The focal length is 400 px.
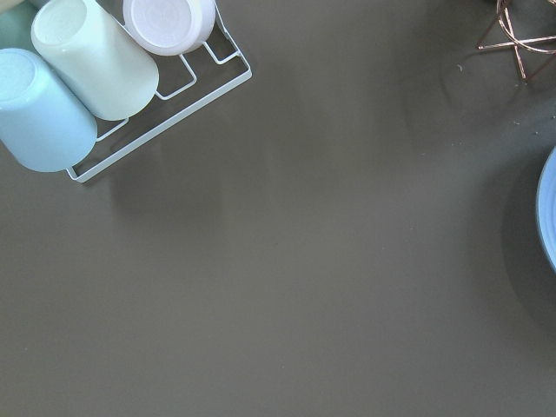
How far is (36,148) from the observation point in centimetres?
33.0

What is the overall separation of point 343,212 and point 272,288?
10.7cm

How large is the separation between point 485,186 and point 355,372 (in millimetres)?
228

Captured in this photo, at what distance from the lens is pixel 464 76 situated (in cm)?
43.2

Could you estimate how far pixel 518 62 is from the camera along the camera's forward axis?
430mm

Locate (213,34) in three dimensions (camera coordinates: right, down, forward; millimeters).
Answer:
(-74, -202, 461)

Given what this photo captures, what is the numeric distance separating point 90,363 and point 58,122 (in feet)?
0.807

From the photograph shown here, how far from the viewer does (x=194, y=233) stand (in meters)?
0.428

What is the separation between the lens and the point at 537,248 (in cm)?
39.8

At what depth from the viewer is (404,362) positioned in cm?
39.0

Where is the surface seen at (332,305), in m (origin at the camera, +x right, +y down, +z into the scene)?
(0.054, 0.095, 0.405)

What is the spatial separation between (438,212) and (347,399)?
205mm

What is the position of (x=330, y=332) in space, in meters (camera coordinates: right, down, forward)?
(0.052, 0.120, 0.401)

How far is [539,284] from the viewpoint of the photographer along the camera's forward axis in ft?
1.288

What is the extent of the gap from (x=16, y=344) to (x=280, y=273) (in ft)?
0.944

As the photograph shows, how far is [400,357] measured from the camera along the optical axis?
1.285ft

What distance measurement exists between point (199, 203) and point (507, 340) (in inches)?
13.20

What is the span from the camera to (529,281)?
15.50 inches

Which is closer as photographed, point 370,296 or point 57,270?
point 370,296

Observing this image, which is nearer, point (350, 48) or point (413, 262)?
point (413, 262)

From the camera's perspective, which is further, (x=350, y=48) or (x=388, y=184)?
(x=350, y=48)
